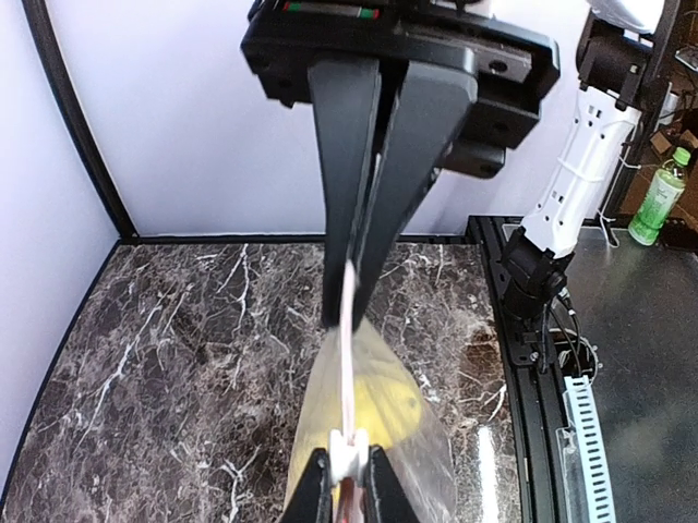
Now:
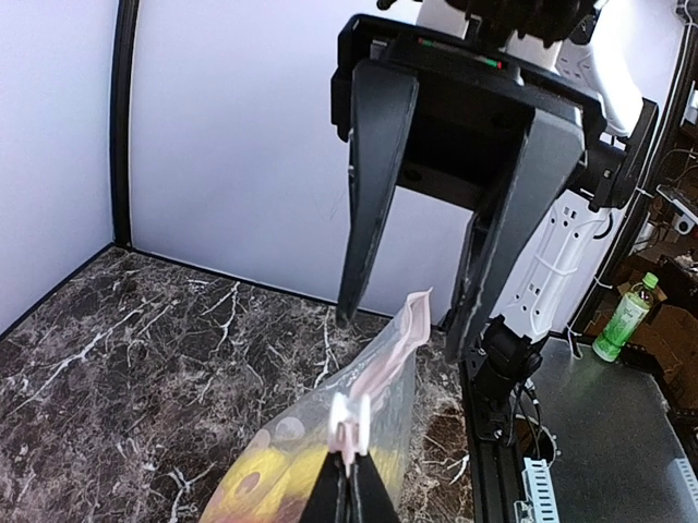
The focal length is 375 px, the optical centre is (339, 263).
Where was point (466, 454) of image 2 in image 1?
[503, 384]
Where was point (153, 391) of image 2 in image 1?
[189, 389]
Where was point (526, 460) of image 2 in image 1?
[566, 379]
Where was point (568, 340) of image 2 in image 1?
[602, 227]
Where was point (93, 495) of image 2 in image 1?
[163, 504]
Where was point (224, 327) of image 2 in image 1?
[241, 300]
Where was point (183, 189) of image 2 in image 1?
[164, 169]
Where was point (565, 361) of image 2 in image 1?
[601, 252]
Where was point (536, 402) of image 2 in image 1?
[571, 312]
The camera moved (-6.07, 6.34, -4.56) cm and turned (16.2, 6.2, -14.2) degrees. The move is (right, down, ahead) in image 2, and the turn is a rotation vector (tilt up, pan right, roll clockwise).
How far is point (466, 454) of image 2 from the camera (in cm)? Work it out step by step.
Same point in image 1: (503, 384)
Lens distortion: too large to triangulate
Estimated depth ≈ 43.7 cm
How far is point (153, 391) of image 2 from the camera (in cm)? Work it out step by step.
Same point in image 1: (189, 389)
Lens distortion: too large to triangulate
Estimated depth ≈ 42.6 cm
